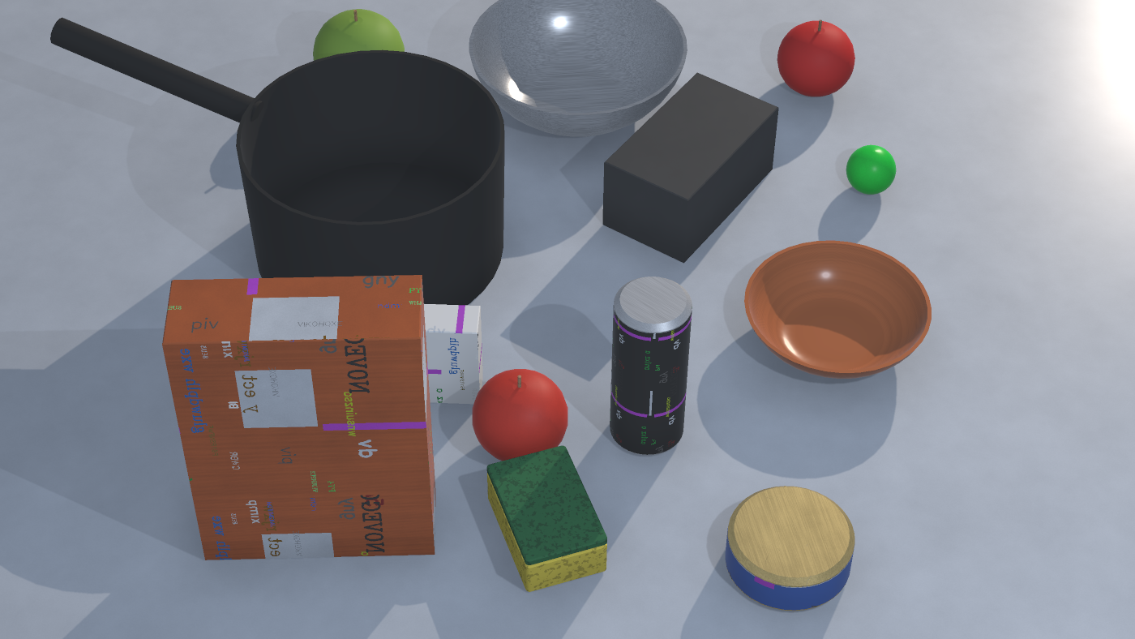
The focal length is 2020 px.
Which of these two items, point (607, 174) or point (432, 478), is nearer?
point (432, 478)

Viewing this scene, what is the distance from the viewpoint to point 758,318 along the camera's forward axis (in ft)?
4.952

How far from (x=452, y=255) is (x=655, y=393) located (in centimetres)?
20.4

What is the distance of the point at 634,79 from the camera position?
1724mm

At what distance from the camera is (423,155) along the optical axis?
5.387ft

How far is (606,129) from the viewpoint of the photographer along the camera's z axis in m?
1.637

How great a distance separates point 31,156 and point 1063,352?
0.840m

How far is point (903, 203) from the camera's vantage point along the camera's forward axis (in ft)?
5.343

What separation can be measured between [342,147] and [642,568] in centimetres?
46.7

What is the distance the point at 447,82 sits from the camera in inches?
62.08

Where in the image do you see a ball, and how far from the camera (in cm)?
(871,169), 160.7 cm

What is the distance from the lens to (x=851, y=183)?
1624 mm

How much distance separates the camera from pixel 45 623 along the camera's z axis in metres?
1.336

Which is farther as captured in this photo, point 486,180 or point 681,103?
point 681,103

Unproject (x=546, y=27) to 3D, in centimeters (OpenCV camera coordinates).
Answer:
(-1.9, -25.2, 174.4)

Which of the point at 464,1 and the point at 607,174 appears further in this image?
the point at 464,1

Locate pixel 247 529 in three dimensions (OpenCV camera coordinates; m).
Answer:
(-0.214, 0.141, 1.351)

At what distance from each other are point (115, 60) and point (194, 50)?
0.221 meters

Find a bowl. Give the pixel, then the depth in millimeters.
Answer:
[837, 308], 1540 millimeters
